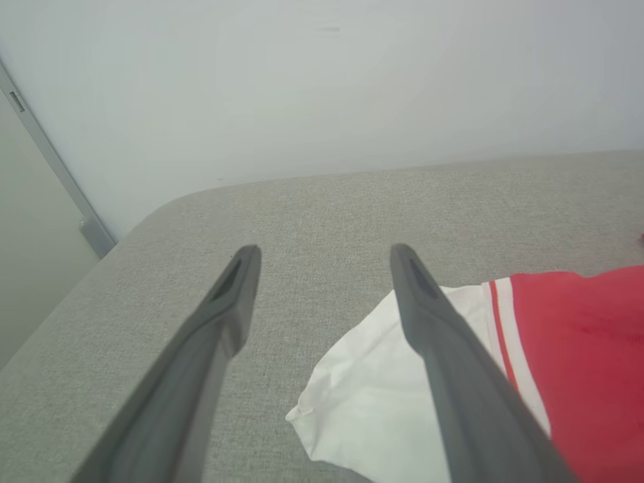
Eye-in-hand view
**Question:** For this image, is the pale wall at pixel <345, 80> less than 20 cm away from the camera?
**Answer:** Nope.

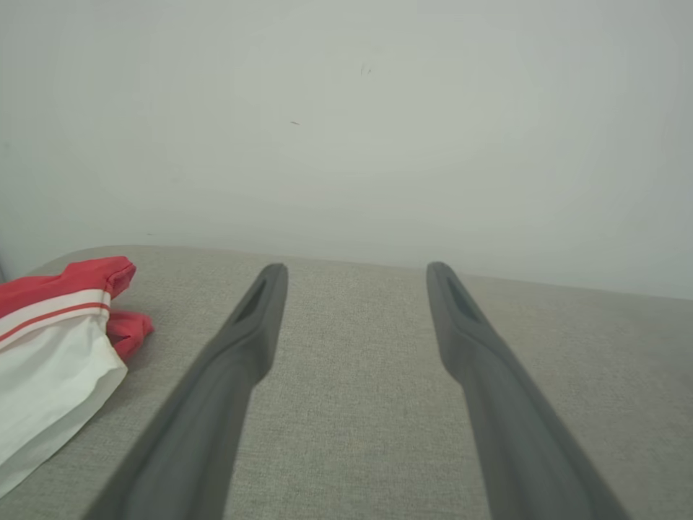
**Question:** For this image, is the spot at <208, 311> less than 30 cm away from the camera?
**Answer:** Nope.

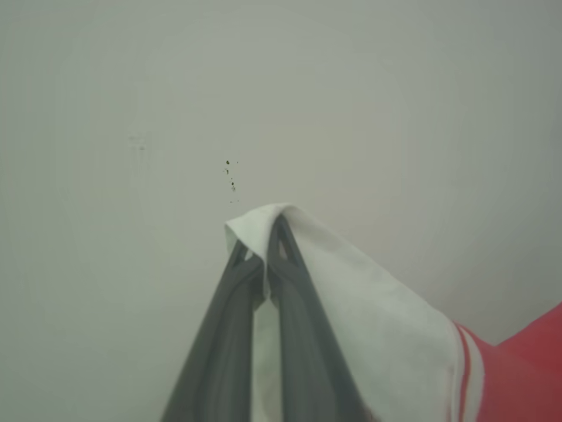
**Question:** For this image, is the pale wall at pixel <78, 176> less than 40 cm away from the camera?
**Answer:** Yep.

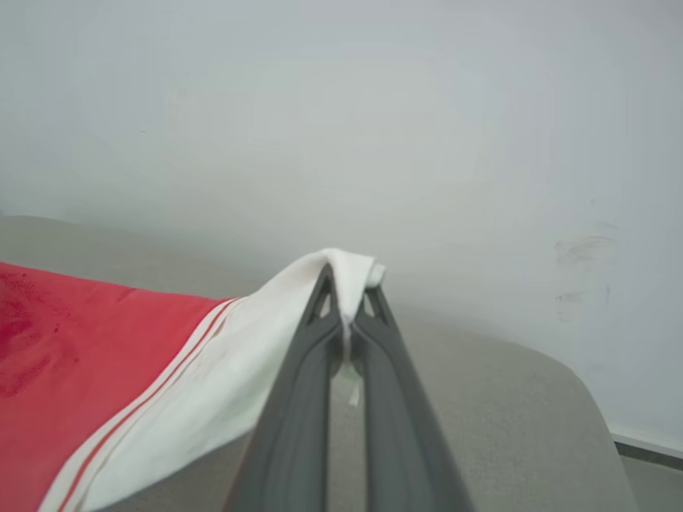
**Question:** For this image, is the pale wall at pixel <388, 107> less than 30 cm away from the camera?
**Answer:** Nope.

